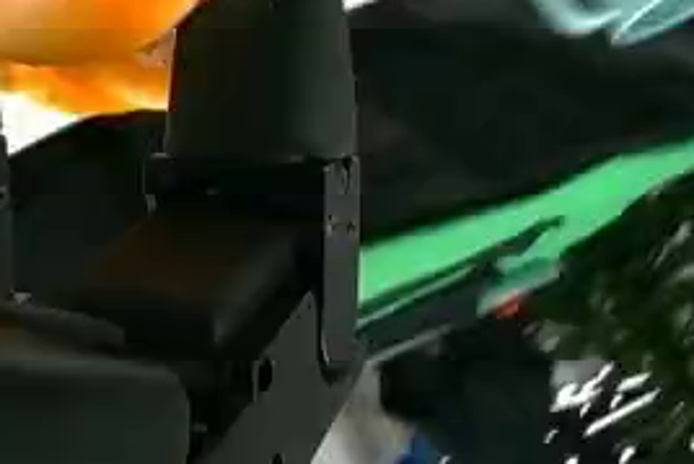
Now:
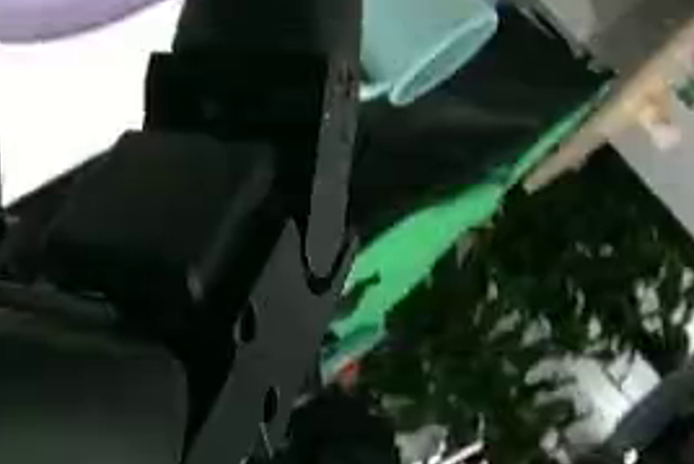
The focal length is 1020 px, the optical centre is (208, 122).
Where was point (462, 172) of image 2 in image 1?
[684, 120]
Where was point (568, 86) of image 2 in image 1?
out of view
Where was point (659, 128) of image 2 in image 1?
out of view
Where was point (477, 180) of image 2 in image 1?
out of view
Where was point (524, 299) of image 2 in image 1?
out of view
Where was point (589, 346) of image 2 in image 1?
out of view
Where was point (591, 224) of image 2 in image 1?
out of view
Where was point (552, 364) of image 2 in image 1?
out of view
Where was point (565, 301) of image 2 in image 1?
out of view
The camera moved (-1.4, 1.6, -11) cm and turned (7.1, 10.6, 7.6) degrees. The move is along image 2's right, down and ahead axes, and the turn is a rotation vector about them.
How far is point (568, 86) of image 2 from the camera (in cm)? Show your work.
Match in image 1: out of view, so can't triangulate
Depth ≈ 115.1 cm
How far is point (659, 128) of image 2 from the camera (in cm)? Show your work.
Match in image 1: out of view, so can't triangulate
Depth ≈ 228.5 cm
